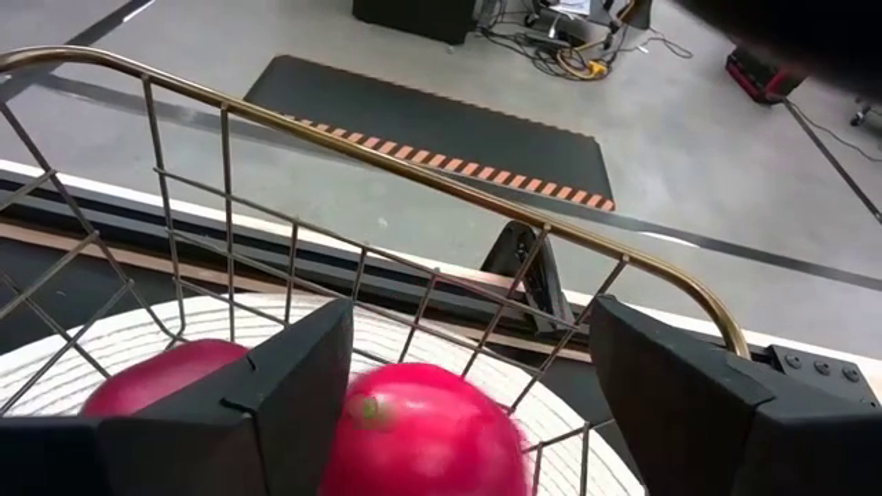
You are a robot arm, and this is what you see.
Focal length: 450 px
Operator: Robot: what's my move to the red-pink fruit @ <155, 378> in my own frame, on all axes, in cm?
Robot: left by 9.4; down by 2.8; forward by 1.4
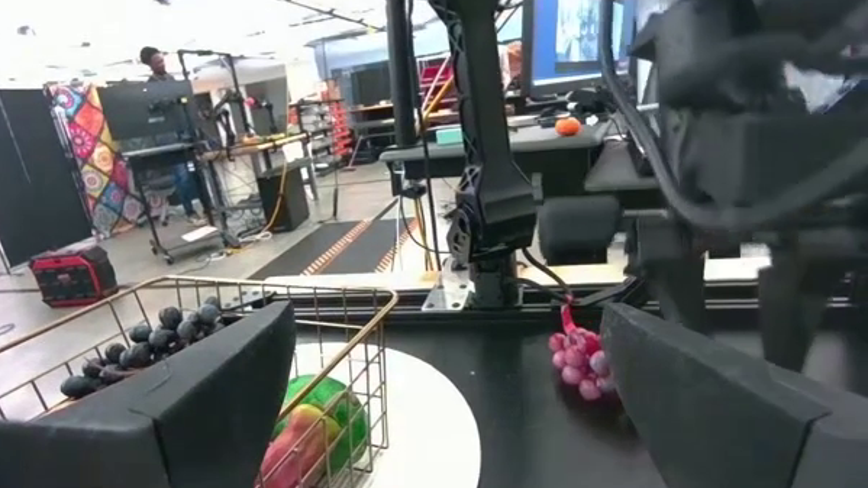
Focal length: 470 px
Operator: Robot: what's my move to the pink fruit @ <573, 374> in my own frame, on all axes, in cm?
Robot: right by 12.5; down by 18.1; forward by 23.0
